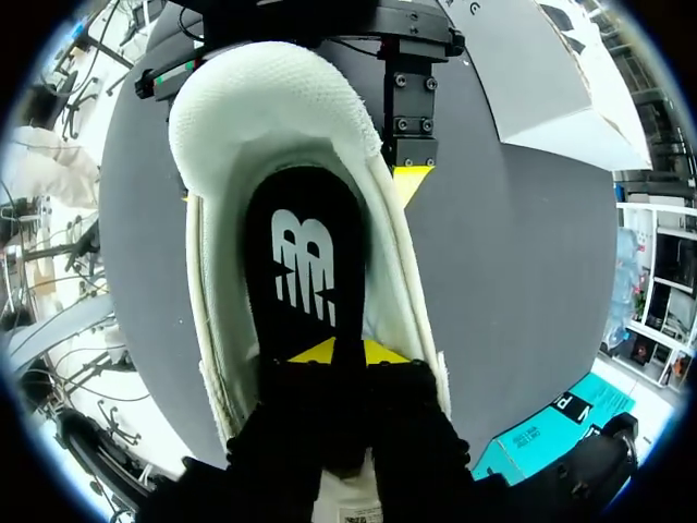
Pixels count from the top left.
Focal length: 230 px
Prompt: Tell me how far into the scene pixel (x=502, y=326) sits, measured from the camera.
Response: Estimated at 6.6 in.

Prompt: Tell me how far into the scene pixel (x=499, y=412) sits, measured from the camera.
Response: Estimated at 7.4 in.

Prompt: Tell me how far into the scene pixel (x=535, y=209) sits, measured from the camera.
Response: Estimated at 6.1 in.

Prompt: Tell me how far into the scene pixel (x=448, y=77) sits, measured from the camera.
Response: Estimated at 5.3 in.

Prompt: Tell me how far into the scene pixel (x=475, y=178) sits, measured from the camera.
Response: Estimated at 5.8 in.

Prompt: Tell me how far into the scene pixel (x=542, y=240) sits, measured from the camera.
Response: Estimated at 6.3 in.

